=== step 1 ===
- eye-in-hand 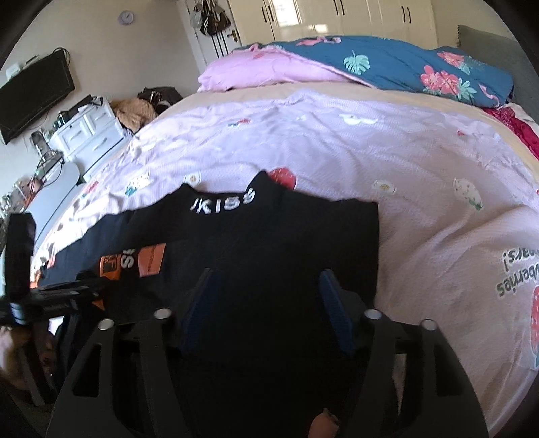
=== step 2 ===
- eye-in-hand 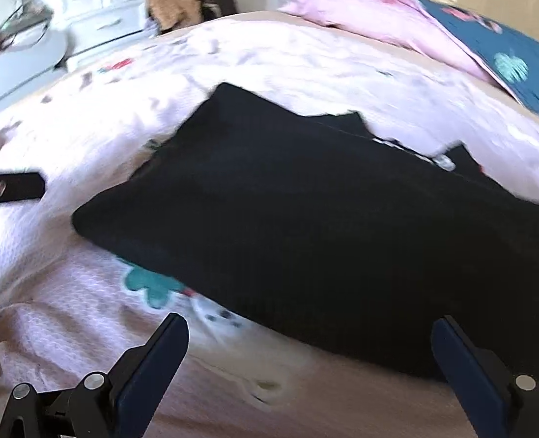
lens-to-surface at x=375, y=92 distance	418 mm.
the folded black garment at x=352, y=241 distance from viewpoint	192 mm.
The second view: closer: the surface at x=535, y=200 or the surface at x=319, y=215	The surface at x=319, y=215.
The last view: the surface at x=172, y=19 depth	1317 mm.
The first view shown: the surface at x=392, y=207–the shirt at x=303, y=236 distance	117 mm.
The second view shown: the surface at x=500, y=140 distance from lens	362 mm.
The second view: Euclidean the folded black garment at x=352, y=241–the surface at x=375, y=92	327 mm.
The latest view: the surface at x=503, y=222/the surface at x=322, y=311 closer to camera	The surface at x=322, y=311.
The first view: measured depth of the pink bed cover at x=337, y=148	317 mm.
